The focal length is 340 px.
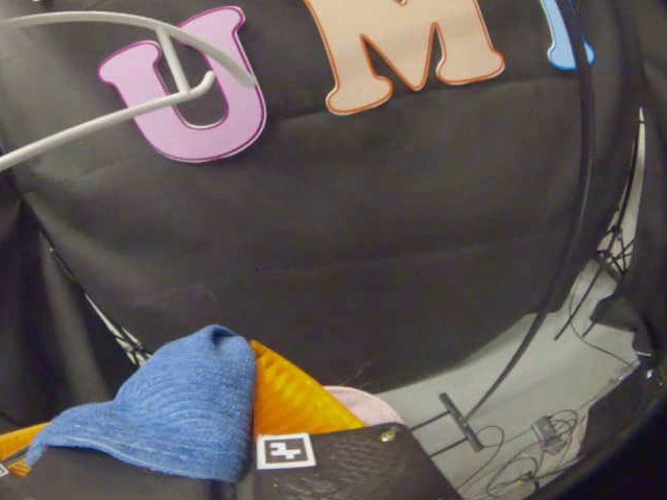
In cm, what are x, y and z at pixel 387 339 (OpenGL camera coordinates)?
(16.1, -27.9, -89.5)

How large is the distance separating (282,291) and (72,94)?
0.671 meters

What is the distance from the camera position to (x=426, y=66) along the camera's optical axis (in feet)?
1.539

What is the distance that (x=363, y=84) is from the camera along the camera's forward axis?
48.8cm

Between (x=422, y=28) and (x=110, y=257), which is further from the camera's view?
(x=110, y=257)

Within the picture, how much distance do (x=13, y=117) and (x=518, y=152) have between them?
109.3 centimetres

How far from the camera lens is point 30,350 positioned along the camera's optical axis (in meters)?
0.540

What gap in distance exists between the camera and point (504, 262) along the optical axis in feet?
2.477

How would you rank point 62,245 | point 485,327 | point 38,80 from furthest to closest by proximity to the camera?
point 485,327 → point 62,245 → point 38,80

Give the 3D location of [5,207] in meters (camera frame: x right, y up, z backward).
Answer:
(-0.735, 0.086, -0.485)

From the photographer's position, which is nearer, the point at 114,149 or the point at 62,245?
the point at 114,149

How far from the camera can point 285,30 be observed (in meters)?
0.421

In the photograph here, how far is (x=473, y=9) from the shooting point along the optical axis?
398 mm

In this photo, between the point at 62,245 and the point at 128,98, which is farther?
the point at 62,245

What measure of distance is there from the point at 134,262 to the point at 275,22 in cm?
65.2

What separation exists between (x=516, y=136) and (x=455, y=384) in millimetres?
958

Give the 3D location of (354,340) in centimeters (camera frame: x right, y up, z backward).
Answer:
(6.8, -27.8, -88.7)

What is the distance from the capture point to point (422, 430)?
96.7cm

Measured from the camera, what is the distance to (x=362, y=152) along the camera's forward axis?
1.871ft

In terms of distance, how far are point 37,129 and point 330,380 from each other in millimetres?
1142

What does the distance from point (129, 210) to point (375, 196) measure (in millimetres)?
498

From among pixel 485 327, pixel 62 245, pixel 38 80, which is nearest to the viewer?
pixel 38 80

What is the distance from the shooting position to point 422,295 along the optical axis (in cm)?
79.4
